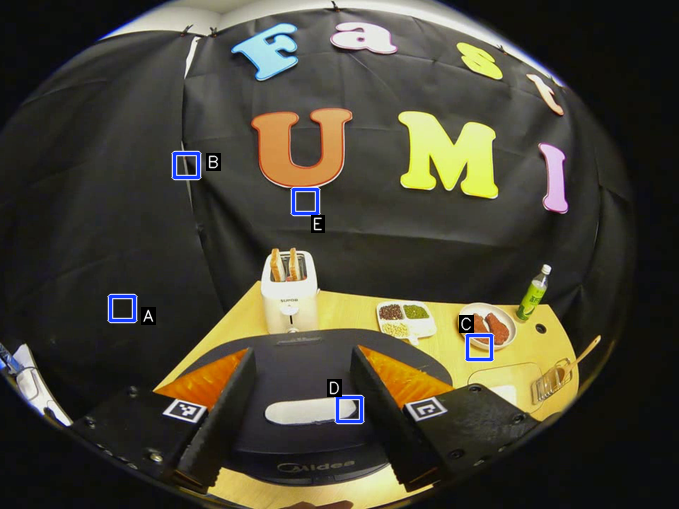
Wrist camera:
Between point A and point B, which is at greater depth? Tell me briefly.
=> Of the two, point A and point B, the farther is point B.
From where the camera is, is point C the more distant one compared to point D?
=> yes
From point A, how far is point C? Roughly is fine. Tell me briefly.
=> The actual distance between point A and point C is close to 1085 millimeters.
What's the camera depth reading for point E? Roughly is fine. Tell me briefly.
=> The distance from the camera to point E is 695 millimeters.
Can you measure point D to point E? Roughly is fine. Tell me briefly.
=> The distance from point D to point E is 670 millimeters.
